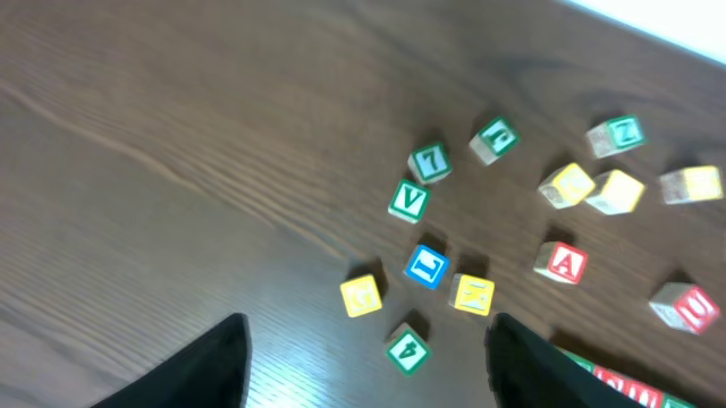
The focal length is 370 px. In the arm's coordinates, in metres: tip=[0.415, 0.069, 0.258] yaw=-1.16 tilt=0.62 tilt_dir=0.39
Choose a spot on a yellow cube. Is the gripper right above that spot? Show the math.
Yellow cube: at (359, 289)
Going straight down, the gripper lands at: (359, 286)
Offset right in the picture ≈ 0.000 m
Offset up in the picture ≈ -0.003 m
Picture right, in the arm's axes = (cos(yaw), sin(yaw)) = (cos(-1.16), sin(-1.16)) = (0.399, -0.917)
Picture up, in the arm's axes = (-sin(yaw), cos(yaw)) = (0.917, 0.399)
Move = offset right × picture right + offset up × picture up = 0.000 × (0.399, -0.917) + (-0.003) × (0.917, 0.399) = (-0.003, -0.001) m
New position = tip + move = (0.415, 0.069) + (-0.003, -0.001) = (0.412, 0.068) m
Length of the move = √((-0.003)² + (-0.001)²) = 0.003 m
Lined up (within 0.02 m)? 0.003 < 0.02, so yes
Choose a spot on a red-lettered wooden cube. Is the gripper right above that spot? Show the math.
Red-lettered wooden cube: at (682, 304)
Going straight down, the gripper lands at: (359, 286)
Offset right in the picture ≈ 0.284 m
Offset up in the picture ≈ -0.012 m
Picture right, in the arm's axes = (cos(yaw), sin(yaw)) = (cos(-1.16), sin(-1.16)) = (0.399, -0.917)
Picture up, in the arm's axes = (-sin(yaw), cos(yaw)) = (0.917, 0.399)
Move = offset right × picture right + offset up × picture up = 0.284 × (0.399, -0.917) + (-0.012) × (0.917, 0.399) = (0.102, -0.265) m
New position = tip + move = (0.415, 0.069) + (0.102, -0.265) = (0.517, -0.196) m
Length of the move = √(0.102² + (-0.265)²) = 0.284 m
Lined up (within 0.02 m)? 0.284 ≥ 0.02, so no
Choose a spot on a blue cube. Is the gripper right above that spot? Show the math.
Blue cube: at (427, 266)
Going straight down, the gripper lands at: (359, 286)
Offset right in the picture ≈ 0.059 m
Offset up in the picture ≈ 0.018 m
Picture right, in the arm's axes = (cos(yaw), sin(yaw)) = (cos(-1.16), sin(-1.16)) = (0.399, -0.917)
Picture up, in the arm's axes = (-sin(yaw), cos(yaw)) = (0.917, 0.399)
Move = offset right × picture right + offset up × picture up = 0.059 × (0.399, -0.917) + 0.018 × (0.917, 0.399) = (0.040, -0.047) m
New position = tip + move = (0.415, 0.069) + (0.040, -0.047) = (0.455, 0.022) m
Length of the move = √(0.040² + (-0.047)²) = 0.062 m
Lined up (within 0.02 m)? 0.062 ≥ 0.02, so no
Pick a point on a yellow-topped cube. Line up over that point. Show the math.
Yellow-topped cube: at (616, 194)
Going straight down, the gripper lands at: (359, 286)
Offset right in the picture ≈ 0.233 m
Offset up in the picture ≈ 0.085 m
Picture right, in the arm's axes = (cos(yaw), sin(yaw)) = (cos(-1.16), sin(-1.16)) = (0.399, -0.917)
Picture up, in the arm's axes = (-sin(yaw), cos(yaw)) = (0.917, 0.399)
Move = offset right × picture right + offset up × picture up = 0.233 × (0.399, -0.917) + 0.085 × (0.917, 0.399) = (0.171, -0.180) m
New position = tip + move = (0.415, 0.069) + (0.171, -0.180) = (0.586, -0.111) m
Length of the move = √(0.171² + (-0.180)²) = 0.248 m
Lined up to begin with (within 0.02 m)? 0.248 ≥ 0.02, so no
